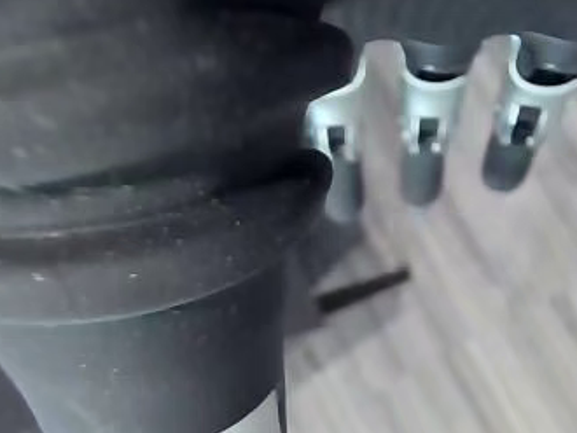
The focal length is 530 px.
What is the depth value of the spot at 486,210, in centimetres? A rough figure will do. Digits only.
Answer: 74
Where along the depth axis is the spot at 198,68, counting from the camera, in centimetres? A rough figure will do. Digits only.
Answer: 5
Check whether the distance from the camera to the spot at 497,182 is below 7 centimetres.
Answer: nope
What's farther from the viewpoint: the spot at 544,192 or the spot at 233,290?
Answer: spot at 544,192
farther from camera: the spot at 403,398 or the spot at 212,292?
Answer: spot at 403,398
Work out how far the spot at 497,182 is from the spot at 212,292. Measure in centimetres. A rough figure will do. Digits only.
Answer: 14
